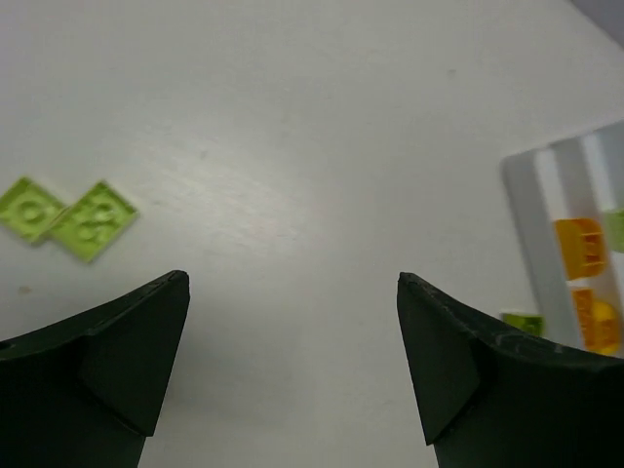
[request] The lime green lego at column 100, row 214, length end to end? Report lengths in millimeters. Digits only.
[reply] 47
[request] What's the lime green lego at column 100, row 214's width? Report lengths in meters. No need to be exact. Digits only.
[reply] 0.03
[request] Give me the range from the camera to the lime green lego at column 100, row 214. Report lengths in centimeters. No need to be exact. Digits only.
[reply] 25
